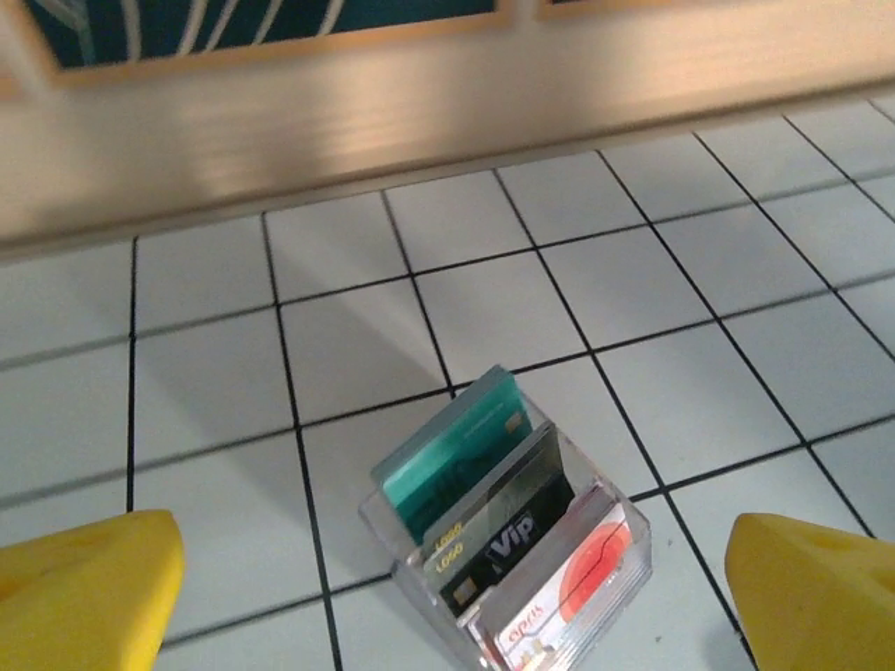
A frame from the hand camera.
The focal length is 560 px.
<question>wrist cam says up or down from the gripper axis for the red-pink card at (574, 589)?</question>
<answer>Down.</answer>
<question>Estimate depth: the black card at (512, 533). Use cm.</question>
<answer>~26.4 centimeters.</answer>
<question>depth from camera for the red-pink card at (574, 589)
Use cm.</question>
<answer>~25.4 centimeters.</answer>
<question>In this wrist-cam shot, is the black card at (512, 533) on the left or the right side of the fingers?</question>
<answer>Right.</answer>
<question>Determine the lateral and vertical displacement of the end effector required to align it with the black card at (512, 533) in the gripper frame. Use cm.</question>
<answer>Right 3.0 centimeters; down 12.9 centimeters.</answer>
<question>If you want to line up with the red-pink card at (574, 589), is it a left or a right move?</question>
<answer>Right.</answer>
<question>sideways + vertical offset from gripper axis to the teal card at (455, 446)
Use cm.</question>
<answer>Right 0.3 centimeters; down 9.2 centimeters.</answer>
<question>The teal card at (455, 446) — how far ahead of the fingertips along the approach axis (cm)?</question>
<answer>~14.6 centimeters.</answer>
